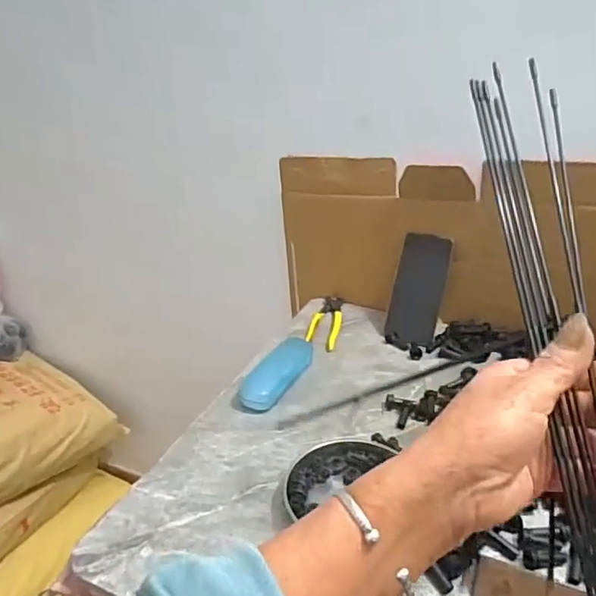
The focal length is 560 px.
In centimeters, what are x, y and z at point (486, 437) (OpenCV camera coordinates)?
(9.2, 6.8, 27.0)

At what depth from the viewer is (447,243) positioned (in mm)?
866

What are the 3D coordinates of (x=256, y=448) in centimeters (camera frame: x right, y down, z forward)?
(-4.8, 17.4, 64.1)

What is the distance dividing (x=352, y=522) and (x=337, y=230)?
74.8 centimetres

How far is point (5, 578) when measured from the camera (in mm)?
1180

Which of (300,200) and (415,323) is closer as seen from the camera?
(415,323)

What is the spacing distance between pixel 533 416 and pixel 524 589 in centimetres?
28.3

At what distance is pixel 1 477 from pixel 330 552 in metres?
1.077

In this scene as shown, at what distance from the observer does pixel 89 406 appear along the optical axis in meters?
1.321

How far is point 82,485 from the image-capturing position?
4.625 ft

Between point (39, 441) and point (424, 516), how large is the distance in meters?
1.128

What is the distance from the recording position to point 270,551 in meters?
0.266

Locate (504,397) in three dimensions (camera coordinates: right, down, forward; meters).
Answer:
(0.104, 0.050, 0.281)

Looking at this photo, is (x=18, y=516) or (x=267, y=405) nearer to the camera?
(x=267, y=405)

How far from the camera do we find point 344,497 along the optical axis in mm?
275

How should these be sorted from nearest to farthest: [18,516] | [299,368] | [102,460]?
[299,368], [18,516], [102,460]

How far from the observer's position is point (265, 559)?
25.9 centimetres

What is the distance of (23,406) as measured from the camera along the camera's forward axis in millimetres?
1226

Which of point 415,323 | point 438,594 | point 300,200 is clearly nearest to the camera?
point 438,594

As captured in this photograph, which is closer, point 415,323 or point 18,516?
point 415,323

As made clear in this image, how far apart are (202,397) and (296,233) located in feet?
2.833

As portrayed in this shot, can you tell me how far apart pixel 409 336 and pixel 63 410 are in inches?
32.92

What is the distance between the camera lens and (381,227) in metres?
0.939
